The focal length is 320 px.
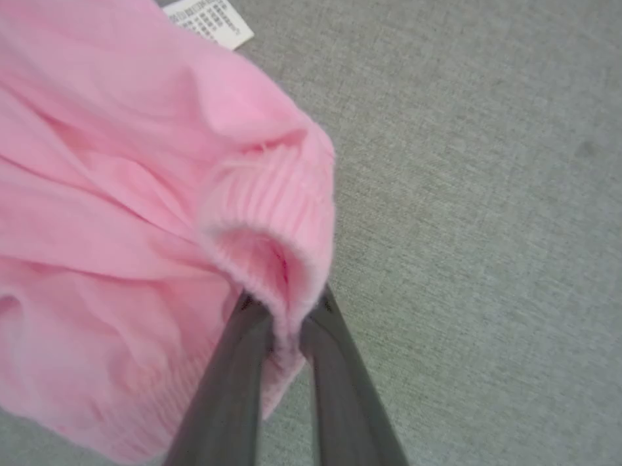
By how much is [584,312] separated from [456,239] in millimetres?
55

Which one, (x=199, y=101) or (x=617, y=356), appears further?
(x=617, y=356)

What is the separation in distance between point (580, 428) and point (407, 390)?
6.8 cm

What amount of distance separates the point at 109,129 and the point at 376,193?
93 mm

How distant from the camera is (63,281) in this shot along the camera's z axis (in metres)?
0.099

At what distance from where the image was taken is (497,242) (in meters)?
0.122

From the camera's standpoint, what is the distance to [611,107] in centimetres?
12.9

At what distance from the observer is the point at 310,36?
11.7 centimetres

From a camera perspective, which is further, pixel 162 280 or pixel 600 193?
pixel 600 193

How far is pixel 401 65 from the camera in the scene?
12.0 centimetres

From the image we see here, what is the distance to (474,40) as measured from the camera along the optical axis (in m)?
0.124

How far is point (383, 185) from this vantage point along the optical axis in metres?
0.118

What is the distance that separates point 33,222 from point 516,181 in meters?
0.168

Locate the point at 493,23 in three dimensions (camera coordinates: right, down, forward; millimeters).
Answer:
(67, -78, 125)

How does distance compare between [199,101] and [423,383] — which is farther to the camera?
[423,383]

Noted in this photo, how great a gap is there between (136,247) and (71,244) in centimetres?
2.3

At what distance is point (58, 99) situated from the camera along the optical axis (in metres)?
0.099

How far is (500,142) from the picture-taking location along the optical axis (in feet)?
0.404

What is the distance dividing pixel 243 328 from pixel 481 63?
4.88 inches

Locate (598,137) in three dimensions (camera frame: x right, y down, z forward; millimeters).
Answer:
(105, -35, 128)

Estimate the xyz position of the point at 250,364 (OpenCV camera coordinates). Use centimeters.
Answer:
(-1.2, 2.7, 6.5)
